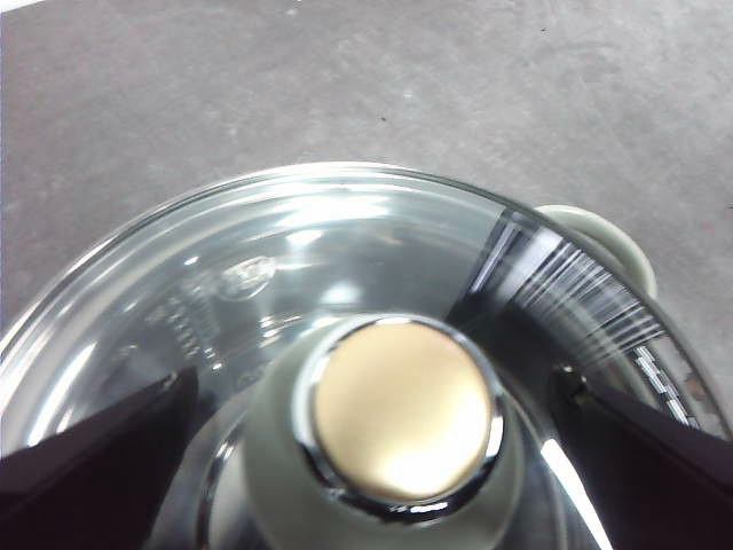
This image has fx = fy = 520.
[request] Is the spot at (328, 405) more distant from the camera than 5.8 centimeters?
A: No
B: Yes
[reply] B
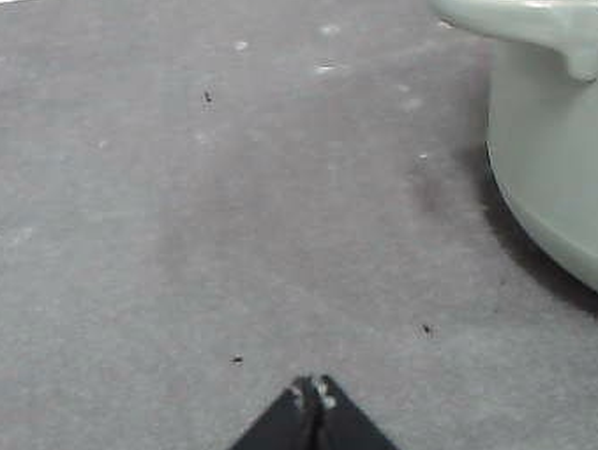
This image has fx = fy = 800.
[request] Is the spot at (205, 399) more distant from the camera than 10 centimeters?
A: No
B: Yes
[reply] B
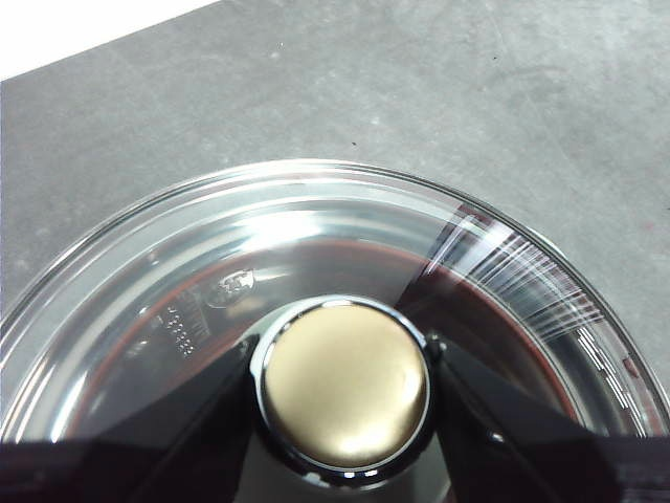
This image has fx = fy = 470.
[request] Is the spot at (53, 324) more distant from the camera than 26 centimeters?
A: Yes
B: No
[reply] B
